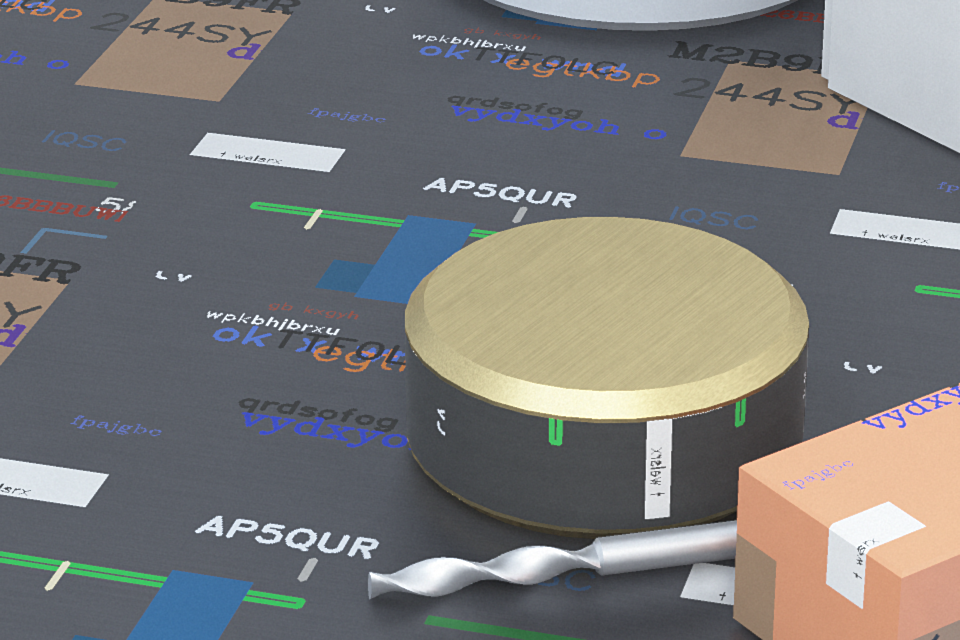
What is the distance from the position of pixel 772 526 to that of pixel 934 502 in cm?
3.1

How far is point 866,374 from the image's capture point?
73.4 cm

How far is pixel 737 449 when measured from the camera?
2.195 feet

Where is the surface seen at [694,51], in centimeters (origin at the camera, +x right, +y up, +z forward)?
(5.8, 7.2, 88.8)

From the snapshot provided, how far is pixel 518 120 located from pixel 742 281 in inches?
6.49

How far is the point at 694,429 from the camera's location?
661 mm

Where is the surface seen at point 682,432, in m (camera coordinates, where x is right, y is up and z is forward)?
(0.041, -0.023, 0.660)

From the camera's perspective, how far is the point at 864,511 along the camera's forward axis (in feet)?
2.014

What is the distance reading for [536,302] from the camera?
690 mm

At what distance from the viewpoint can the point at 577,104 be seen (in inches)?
33.81

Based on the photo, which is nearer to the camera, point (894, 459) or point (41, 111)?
point (894, 459)

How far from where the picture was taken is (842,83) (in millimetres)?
860

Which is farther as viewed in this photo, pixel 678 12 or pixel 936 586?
pixel 678 12

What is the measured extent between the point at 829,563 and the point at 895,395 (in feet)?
0.390

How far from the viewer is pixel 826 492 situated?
24.40 inches

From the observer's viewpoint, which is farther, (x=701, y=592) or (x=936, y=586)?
(x=701, y=592)

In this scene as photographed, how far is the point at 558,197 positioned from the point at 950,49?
0.346ft

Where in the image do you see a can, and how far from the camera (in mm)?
(602, 374), 663 mm
